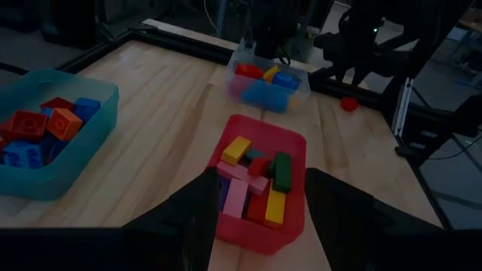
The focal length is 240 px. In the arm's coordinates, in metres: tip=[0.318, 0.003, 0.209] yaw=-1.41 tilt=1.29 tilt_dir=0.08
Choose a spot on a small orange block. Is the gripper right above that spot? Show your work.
Small orange block: pixel (64, 124)
Spot straight below the gripper: below the picture
Offset right in the picture ≈ -0.218 m
Offset up in the picture ≈ 0.193 m
Picture right, in the arm's axes = (cos(yaw), sin(yaw)) = (cos(-1.41), sin(-1.41)) = (0.160, -0.987)
Picture up, in the arm's axes = (-sin(yaw), cos(yaw)) = (0.987, 0.160)
Move = offset right * picture right + offset up * picture up = -0.218 * (0.160, -0.987) + 0.193 * (0.987, 0.160) = (0.156, 0.246) m
New position = tip + move = (0.318, 0.003) + (0.156, 0.246) = (0.474, 0.249) m
Distance to move = sqrt(0.156^2 + 0.246^2) = 0.291 m
Lined up (within 0.02 m)? 0.291 >= 0.02, so no
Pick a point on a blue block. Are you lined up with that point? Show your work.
Blue block: pixel (86, 105)
Spot straight below the gripper: below the picture
Offset right in the picture ≈ -0.220 m
Offset up in the picture ≈ 0.254 m
Picture right, in the arm's axes = (cos(yaw), sin(yaw)) = (cos(-1.41), sin(-1.41)) = (0.160, -0.987)
Picture up, in the arm's axes = (-sin(yaw), cos(yaw)) = (0.987, 0.160)
Move = offset right * picture right + offset up * picture up = -0.220 * (0.160, -0.987) + 0.254 * (0.987, 0.160) = (0.215, 0.258) m
New position = tip + move = (0.318, 0.003) + (0.215, 0.258) = (0.533, 0.261) m
Distance to move = sqrt(0.215^2 + 0.258^2) = 0.336 m
Lined up (within 0.02 m)? 0.336 >= 0.02, so no
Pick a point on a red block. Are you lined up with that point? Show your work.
Red block: pixel (25, 128)
Spot straight below the gripper: below the picture
Offset right in the picture ≈ -0.252 m
Offset up in the picture ≈ 0.175 m
Picture right, in the arm's axes = (cos(yaw), sin(yaw)) = (cos(-1.41), sin(-1.41)) = (0.160, -0.987)
Picture up, in the arm's axes = (-sin(yaw), cos(yaw)) = (0.987, 0.160)
Move = offset right * picture right + offset up * picture up = -0.252 * (0.160, -0.987) + 0.175 * (0.987, 0.160) = (0.132, 0.277) m
New position = tip + move = (0.318, 0.003) + (0.132, 0.277) = (0.450, 0.280) m
Distance to move = sqrt(0.132^2 + 0.277^2) = 0.307 m
Lined up (within 0.02 m)? 0.307 >= 0.02, so no
